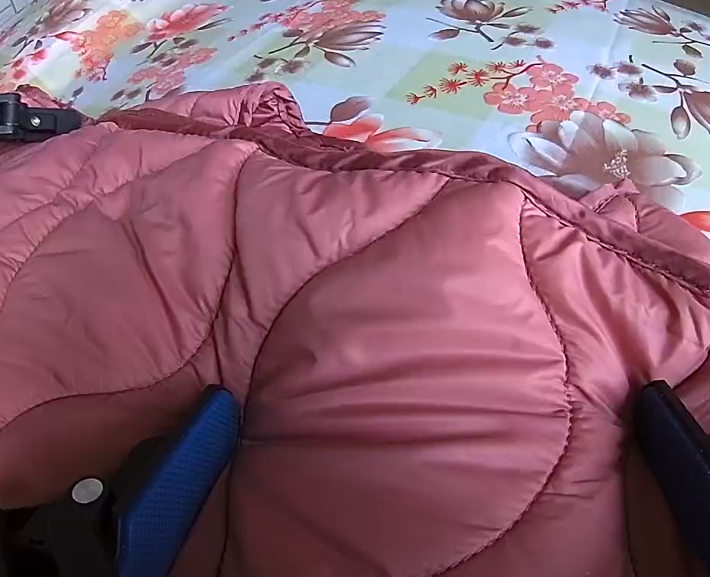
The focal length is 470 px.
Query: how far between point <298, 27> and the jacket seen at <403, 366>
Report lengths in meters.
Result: around 0.297 m
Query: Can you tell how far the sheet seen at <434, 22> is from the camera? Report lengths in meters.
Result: around 0.277 m
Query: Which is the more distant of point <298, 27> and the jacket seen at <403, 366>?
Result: point <298, 27>
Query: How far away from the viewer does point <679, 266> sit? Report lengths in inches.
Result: around 4.0 in
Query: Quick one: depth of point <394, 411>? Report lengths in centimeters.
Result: around 9.1 cm
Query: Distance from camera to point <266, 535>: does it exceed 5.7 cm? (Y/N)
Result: Y
